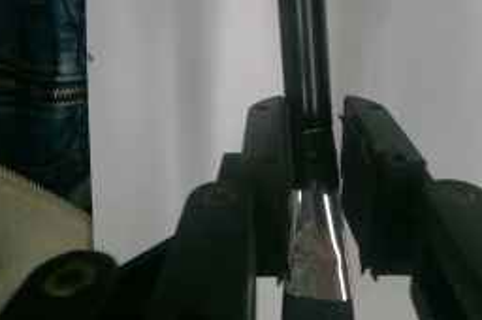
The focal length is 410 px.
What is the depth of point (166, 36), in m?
0.191
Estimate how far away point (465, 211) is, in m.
0.062
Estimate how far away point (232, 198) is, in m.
0.066
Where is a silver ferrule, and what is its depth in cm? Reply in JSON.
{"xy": [319, 279], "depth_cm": 8.8}
